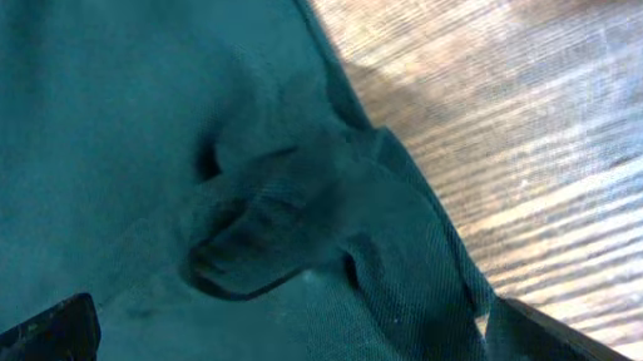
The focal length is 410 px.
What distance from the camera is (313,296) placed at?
5.23 inches

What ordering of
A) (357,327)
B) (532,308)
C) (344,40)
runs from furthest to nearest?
(357,327) → (344,40) → (532,308)

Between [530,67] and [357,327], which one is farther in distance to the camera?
[357,327]

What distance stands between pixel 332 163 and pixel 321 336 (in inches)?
2.35

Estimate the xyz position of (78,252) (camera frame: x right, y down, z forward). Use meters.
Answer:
(-0.097, 0.029, 0.158)

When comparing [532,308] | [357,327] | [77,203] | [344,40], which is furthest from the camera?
[77,203]

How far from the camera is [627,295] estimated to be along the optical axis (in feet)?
0.367

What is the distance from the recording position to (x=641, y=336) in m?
0.114

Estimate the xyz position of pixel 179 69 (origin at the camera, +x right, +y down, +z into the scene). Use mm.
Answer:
(-44, -34, 123)

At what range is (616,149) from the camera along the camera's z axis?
10.2cm

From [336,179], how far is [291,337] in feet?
0.198

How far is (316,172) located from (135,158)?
66mm

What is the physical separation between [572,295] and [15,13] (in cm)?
19.7

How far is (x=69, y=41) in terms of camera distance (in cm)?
13.2

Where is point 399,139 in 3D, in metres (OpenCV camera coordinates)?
(0.022, -0.011, 0.115)

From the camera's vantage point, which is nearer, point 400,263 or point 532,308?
point 532,308

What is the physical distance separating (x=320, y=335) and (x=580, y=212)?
0.085 meters

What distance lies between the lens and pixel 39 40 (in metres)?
0.134

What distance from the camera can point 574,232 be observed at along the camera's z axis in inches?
4.35

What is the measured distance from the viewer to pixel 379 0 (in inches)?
4.14

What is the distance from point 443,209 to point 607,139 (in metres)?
0.043

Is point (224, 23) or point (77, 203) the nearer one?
point (224, 23)

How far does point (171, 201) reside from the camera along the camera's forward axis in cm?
13.9
